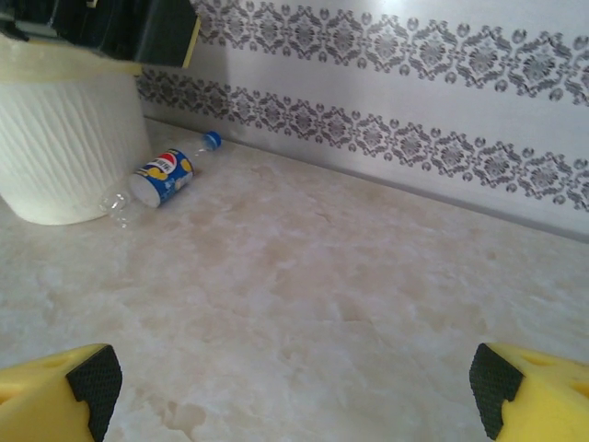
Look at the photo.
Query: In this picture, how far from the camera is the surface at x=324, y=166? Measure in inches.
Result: ~25.0 in
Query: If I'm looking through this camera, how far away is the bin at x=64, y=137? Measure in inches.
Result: ~17.2 in
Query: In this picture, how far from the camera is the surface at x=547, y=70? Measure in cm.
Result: ~40.8 cm
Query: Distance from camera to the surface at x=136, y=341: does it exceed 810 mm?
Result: no
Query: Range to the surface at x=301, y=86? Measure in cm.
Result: ~56.7 cm
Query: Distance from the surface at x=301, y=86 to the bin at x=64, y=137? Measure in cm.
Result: ~33.7 cm
